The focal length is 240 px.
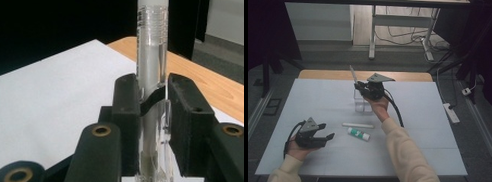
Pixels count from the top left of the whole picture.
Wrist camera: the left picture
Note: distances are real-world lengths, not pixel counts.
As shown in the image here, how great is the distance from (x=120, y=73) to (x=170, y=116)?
295 mm

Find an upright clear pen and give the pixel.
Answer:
(151, 86)

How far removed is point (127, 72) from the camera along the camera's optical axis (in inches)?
15.64

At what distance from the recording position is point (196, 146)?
0.078 m

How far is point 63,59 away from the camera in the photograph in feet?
1.458

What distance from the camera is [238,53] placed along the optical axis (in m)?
1.641

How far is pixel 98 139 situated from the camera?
0.225ft

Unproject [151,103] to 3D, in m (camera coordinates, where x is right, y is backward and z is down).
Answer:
(0.013, -0.102, 0.005)

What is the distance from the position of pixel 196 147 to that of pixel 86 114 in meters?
0.255

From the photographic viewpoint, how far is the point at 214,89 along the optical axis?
0.375 meters

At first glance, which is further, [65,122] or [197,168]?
[65,122]

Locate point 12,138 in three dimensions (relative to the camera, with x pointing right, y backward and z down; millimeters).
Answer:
(-134, -299, 58)

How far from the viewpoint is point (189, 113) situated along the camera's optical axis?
7.6 cm

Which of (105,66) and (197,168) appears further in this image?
(105,66)

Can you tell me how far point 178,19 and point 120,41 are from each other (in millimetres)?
759

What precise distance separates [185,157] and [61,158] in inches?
8.44

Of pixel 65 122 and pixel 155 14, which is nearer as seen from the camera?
pixel 155 14

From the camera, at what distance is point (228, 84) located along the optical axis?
383 mm
